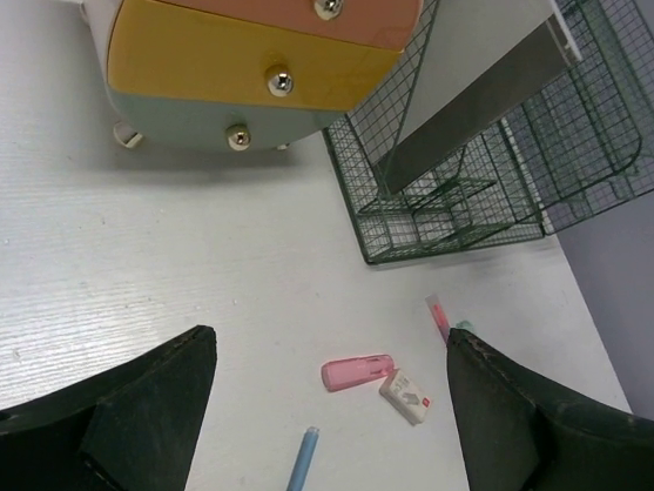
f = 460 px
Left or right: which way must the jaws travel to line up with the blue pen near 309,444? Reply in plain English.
Left, judging by the image.
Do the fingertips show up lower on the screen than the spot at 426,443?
No.
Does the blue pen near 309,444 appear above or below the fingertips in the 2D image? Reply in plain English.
In the 2D image, the blue pen near 309,444 is below the fingertips.
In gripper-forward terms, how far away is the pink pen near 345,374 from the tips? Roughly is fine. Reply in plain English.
The pink pen near 345,374: 14 centimetres.
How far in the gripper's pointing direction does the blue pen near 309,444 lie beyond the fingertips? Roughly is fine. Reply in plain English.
The blue pen near 309,444: 7 centimetres.
